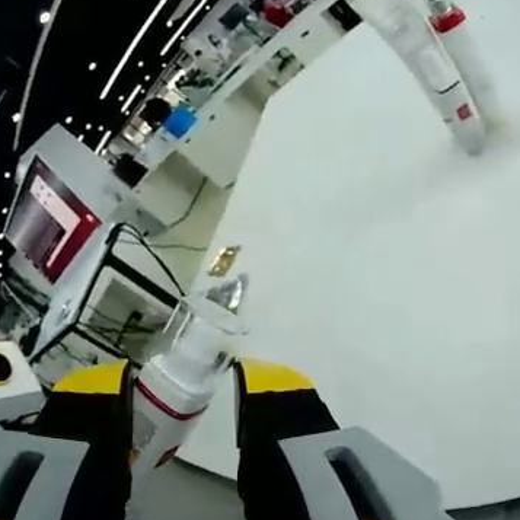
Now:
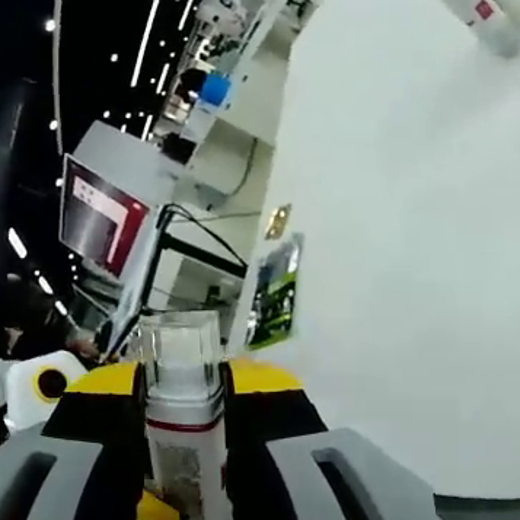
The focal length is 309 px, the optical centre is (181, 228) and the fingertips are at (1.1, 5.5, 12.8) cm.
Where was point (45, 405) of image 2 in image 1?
out of view
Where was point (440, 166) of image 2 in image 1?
[393, 235]
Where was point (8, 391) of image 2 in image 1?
out of view
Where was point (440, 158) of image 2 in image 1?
[394, 227]
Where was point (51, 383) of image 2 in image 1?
out of view
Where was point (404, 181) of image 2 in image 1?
[356, 242]
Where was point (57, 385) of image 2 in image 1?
[2, 369]
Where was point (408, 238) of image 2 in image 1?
[352, 291]
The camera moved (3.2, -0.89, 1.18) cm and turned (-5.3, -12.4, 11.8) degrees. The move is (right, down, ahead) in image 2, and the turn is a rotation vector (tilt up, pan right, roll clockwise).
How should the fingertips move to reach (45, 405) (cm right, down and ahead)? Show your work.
Same point in image 1: out of view, so can't triangulate
Estimated depth ~ 17.3 cm
Right of the camera ~ -9.4 cm
Down from the camera ~ 12.3 cm
From the fingertips = (right, down, depth) - fingertips = (-9.4, 12.3, 17.3) - (1.1, 5.5, 12.8) = (-10.5, 6.8, 4.5) cm
Between the fingers? no
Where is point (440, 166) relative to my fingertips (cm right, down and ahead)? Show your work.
Same point in image 1: (393, 235)
Lens distortion: too large to triangulate
Estimated depth ~ 20.0 cm
Right of the camera ~ 23.3 cm
Down from the camera ~ -5.5 cm
From the fingertips = (right, down, depth) - fingertips = (23.3, -5.5, 20.0) - (1.1, 5.5, 12.8) = (22.2, -11.0, 7.2) cm
Between the fingers? no
